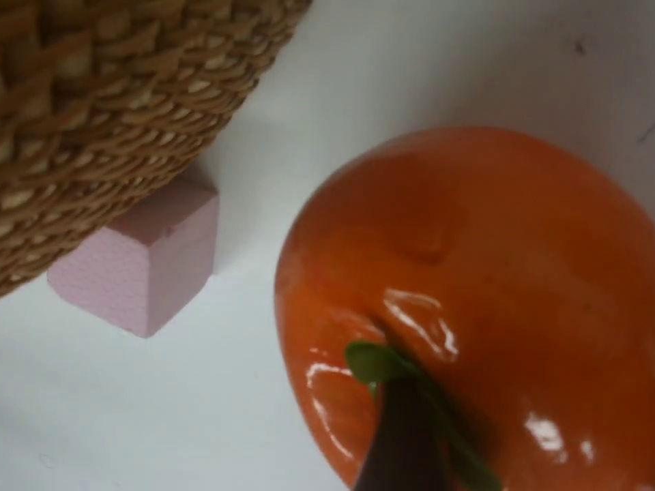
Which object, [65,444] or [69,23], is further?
[65,444]

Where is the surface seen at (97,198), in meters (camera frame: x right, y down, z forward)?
(-0.041, -0.009, 0.110)

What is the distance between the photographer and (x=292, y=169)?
16.8 centimetres

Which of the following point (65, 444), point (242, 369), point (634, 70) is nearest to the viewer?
point (634, 70)

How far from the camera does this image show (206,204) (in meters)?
0.176

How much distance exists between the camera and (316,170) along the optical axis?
0.543 feet

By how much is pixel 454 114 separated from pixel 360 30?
0.029 m

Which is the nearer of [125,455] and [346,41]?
[346,41]

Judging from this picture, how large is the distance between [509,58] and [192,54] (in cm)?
6.9

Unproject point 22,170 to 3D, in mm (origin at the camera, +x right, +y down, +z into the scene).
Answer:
(-38, -9, 76)

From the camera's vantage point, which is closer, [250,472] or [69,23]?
[69,23]

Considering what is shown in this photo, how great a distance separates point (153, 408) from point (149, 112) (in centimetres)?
18.2

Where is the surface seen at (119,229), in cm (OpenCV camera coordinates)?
(-5.3, -0.4, 15.7)

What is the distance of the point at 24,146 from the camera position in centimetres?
7.4

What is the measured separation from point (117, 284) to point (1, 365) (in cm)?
16.4

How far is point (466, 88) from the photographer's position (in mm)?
140

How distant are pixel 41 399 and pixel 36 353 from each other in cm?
3.2

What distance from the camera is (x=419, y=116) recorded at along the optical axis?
0.483 feet

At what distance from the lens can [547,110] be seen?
136 millimetres

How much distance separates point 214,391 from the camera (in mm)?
231

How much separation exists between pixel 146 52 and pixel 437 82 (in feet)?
0.242

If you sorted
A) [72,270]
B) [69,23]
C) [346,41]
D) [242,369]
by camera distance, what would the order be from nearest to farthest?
[69,23]
[346,41]
[72,270]
[242,369]

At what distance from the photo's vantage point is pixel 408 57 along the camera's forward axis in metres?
0.142
